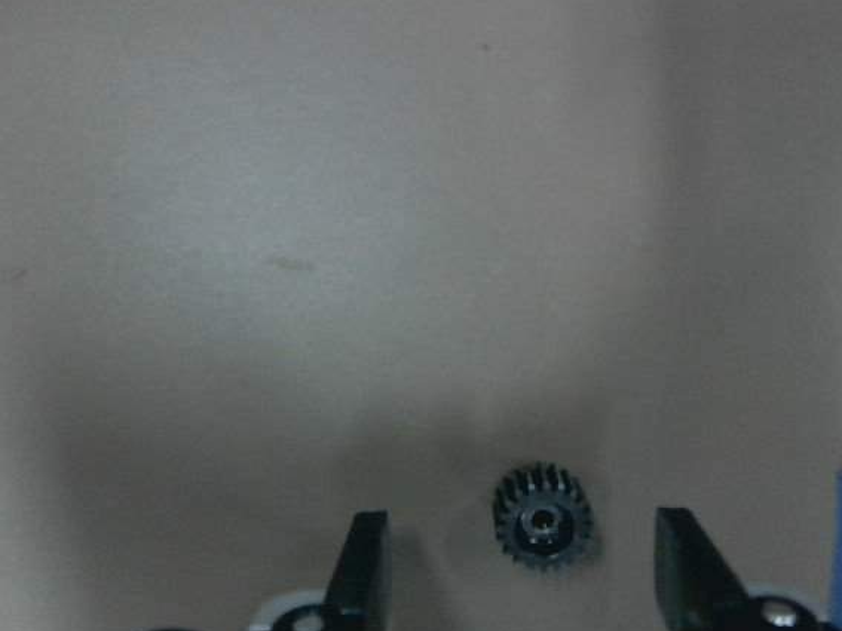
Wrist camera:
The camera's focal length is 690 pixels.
**For this image, determine the depth of the gear. I need it in m. Round it. Leave out the unit.**
0.16

**Compute the x-y correction (gripper frame, no approach) needed to point the gripper at the gear. I need it in m. Round it.**
right by 0.00, up by 0.01

